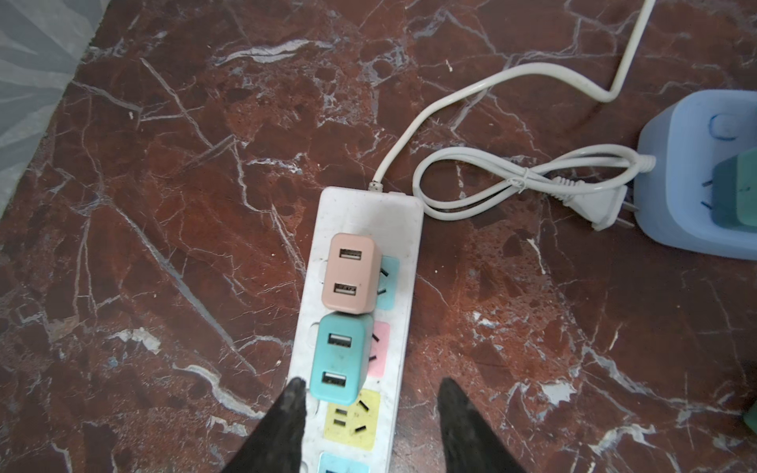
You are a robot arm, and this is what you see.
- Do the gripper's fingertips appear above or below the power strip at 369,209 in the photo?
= Below
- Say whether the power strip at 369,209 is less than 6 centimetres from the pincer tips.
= No
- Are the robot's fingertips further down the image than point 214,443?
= No
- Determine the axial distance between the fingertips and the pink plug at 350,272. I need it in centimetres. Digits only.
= 6.1
